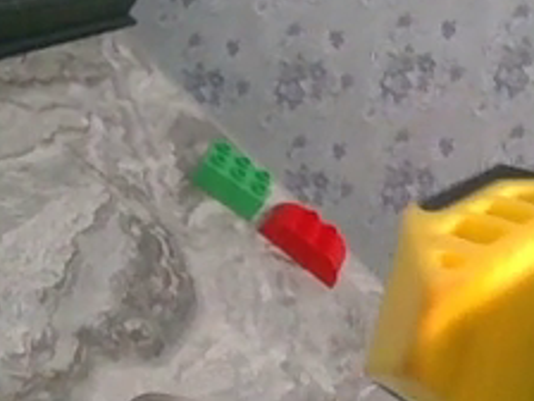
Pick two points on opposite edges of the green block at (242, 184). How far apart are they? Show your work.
True size ≈ 4.9 cm
Edges: (203, 158), (266, 200)
Apparent size = √((266 - 203)² + (200 - 158)²) = 76 px
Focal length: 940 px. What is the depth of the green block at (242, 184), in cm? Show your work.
Depth = focal length · true size / apparent size = 940 · 4.9 / 76 = 60.6 cm
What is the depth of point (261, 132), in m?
0.756
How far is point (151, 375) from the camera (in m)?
0.480
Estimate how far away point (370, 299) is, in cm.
65.8
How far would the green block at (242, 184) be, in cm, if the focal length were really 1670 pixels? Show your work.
Depth = focal length · true size / apparent size = 1670 · 4.9 / 76 = 107.7 cm
